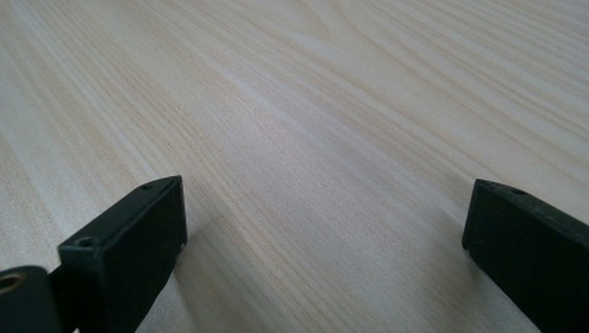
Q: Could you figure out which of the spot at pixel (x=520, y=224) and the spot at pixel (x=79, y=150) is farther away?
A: The spot at pixel (x=79, y=150), I'd say.
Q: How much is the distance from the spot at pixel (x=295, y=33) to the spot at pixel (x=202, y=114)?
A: It's about 6.1 cm.
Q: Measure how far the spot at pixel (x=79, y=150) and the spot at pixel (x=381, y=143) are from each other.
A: It's about 11.6 cm.
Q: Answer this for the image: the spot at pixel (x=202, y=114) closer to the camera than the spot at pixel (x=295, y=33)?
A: yep
